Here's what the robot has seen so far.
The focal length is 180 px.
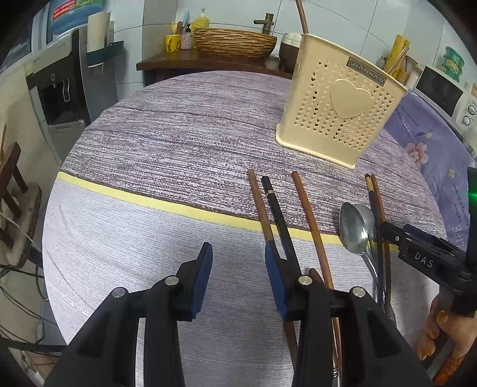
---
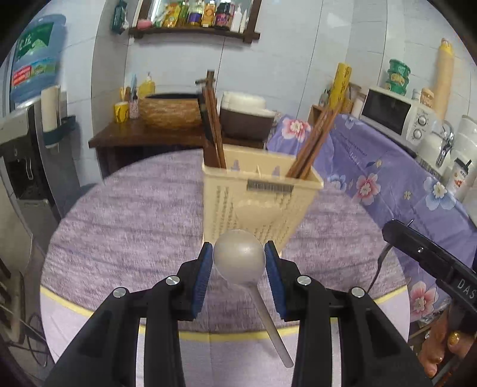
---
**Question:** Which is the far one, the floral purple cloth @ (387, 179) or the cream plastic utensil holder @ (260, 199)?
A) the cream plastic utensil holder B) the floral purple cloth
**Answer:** B

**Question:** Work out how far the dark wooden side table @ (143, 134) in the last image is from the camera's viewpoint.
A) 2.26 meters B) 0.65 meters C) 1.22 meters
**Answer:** B

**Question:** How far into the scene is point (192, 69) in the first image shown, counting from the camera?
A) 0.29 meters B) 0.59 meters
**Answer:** B

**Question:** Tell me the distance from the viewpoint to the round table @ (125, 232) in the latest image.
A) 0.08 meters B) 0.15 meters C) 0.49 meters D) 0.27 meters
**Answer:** D

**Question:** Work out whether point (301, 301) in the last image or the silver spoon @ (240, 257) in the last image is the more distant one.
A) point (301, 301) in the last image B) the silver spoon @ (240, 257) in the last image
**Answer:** B

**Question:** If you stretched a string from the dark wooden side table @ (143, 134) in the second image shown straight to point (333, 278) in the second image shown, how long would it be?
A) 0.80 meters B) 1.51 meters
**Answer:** A

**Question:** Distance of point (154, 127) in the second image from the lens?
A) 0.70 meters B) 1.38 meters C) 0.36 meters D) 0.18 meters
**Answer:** A

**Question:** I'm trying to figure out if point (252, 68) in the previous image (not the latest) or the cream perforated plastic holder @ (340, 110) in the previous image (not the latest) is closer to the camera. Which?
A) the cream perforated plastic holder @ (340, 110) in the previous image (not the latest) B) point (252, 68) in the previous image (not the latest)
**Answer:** A

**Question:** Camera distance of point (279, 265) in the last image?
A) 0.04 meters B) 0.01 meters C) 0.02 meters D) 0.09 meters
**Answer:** D

